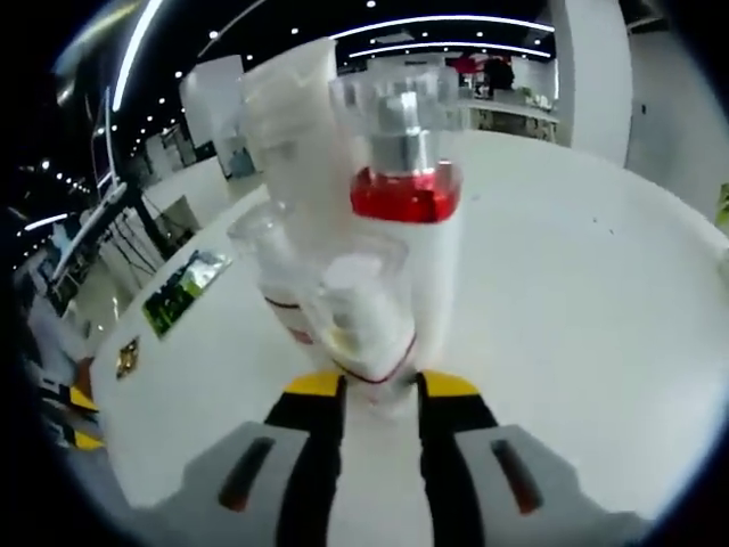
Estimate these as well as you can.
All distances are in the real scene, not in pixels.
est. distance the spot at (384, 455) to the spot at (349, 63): 615.4 cm
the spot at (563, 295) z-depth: 17.7 cm
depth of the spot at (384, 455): 11.3 cm
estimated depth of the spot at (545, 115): 157.3 cm
